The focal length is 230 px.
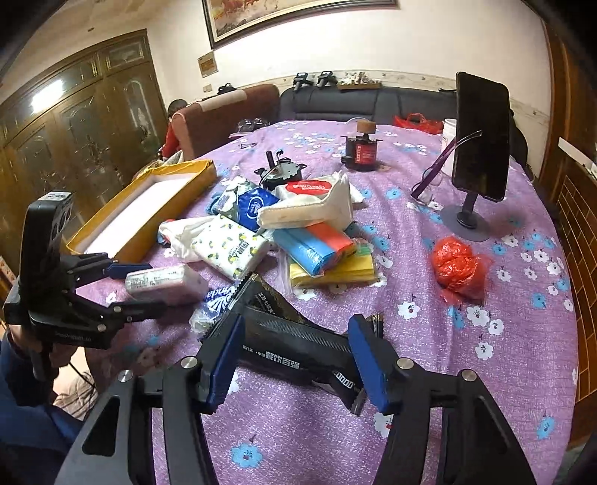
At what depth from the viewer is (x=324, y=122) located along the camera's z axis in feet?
2.310

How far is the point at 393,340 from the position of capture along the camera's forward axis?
166 mm

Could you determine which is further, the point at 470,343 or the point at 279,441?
the point at 470,343

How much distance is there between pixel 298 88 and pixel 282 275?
5.988ft

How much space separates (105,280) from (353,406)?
0.371 m

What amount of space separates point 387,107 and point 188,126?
1.309 meters

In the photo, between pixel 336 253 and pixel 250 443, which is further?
pixel 336 253

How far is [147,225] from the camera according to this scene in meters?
0.303

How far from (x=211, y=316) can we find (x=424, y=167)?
441 millimetres

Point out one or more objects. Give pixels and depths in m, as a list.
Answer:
- black packet [294, 343]: 0.144 m

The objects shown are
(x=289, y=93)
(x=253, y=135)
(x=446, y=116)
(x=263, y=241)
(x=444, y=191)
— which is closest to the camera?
(x=263, y=241)

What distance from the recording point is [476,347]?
14.2 centimetres

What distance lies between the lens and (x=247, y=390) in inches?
6.09

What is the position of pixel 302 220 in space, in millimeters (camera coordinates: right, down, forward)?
(7, -35, 212)

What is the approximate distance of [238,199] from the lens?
268 millimetres

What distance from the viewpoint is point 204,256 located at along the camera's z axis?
23.4 centimetres

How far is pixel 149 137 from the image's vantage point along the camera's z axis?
2.572 m

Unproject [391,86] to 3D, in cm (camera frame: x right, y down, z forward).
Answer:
(70.9, -125.7, 121.9)
